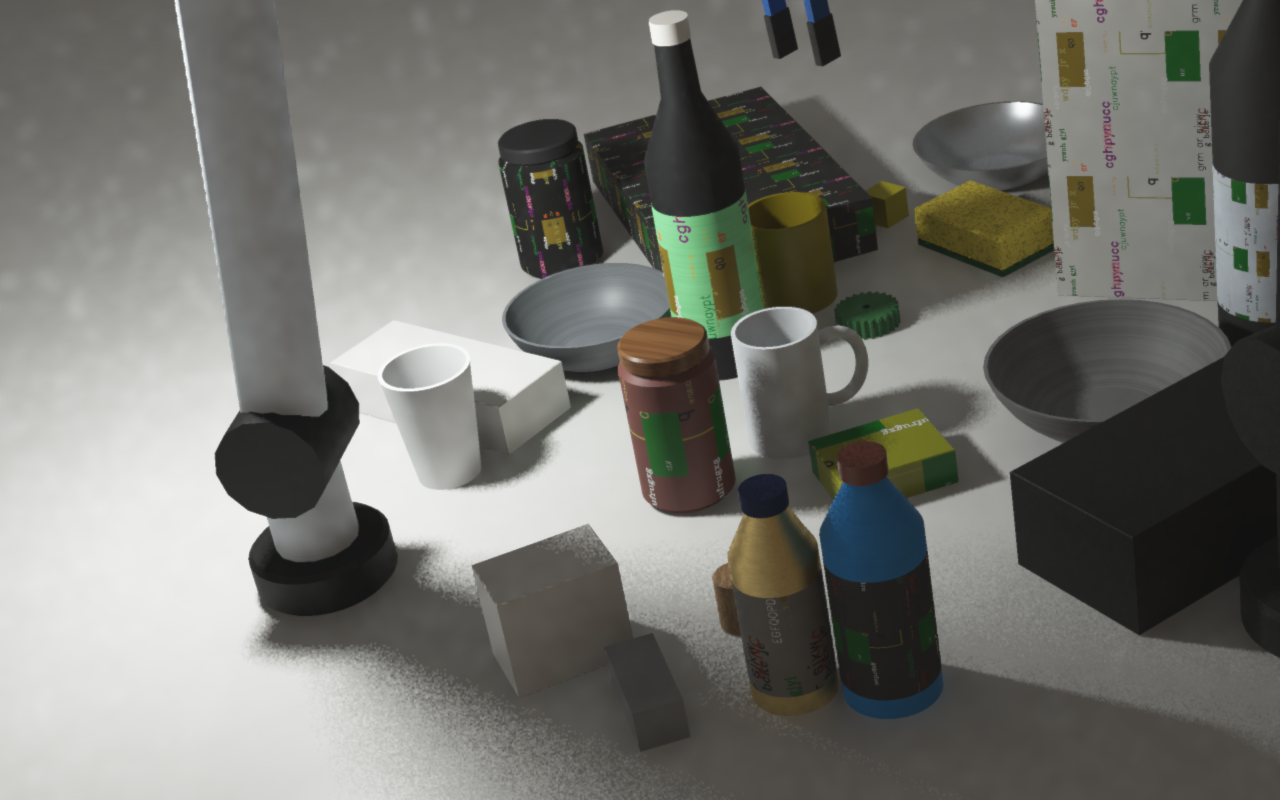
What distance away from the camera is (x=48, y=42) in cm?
283.0

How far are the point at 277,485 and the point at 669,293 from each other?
0.393 m

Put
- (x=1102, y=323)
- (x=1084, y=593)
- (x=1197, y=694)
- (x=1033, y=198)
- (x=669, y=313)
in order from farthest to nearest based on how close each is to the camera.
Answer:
(x=1033, y=198) > (x=669, y=313) > (x=1102, y=323) > (x=1084, y=593) > (x=1197, y=694)

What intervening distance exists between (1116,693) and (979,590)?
14.4 cm

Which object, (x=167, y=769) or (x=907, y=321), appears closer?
(x=167, y=769)

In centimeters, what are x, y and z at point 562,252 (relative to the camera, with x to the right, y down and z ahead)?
(-7.1, -13.4, 194.3)

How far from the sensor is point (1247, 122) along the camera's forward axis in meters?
1.533

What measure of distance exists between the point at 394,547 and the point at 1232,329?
65.8 centimetres

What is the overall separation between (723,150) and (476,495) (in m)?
0.331

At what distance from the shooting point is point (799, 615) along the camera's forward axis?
4.351ft

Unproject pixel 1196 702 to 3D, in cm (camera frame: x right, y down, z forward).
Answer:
(34.1, 18.5, 130.9)

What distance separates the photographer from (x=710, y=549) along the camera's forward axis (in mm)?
1541

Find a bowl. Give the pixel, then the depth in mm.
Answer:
(585,313), 1867 mm

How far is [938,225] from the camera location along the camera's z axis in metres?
1.864

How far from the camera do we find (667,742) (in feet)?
4.458

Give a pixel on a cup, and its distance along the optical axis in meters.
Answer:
[435,412], 1.631 meters

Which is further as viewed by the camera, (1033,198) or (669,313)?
(1033,198)

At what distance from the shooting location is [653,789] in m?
1.324

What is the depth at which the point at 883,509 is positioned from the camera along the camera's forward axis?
1283 millimetres
